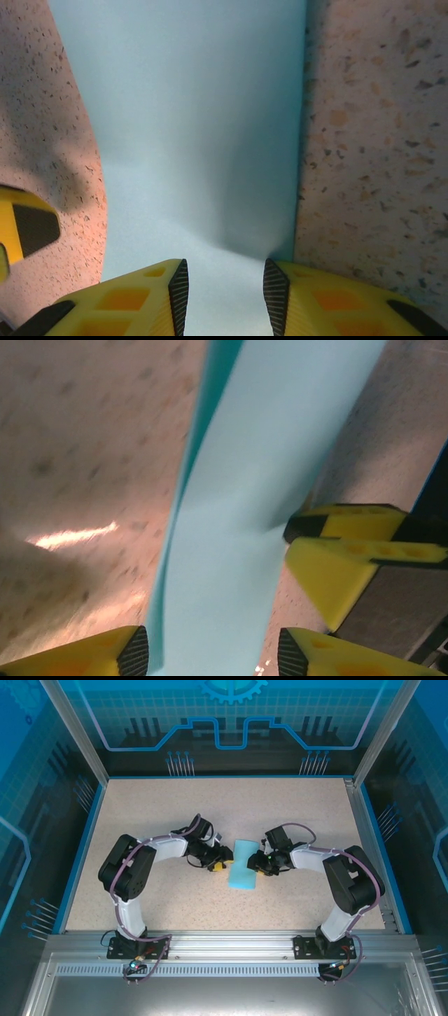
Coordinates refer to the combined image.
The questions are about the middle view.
Quick check: fingertips to the paper at <272, 455>, along the approach axis, how far (cm)?
About 7 centimetres
Shift the hand to face the paper at <272, 455>: how much over and up or down (cm)?
3 centimetres to the right and 4 centimetres up
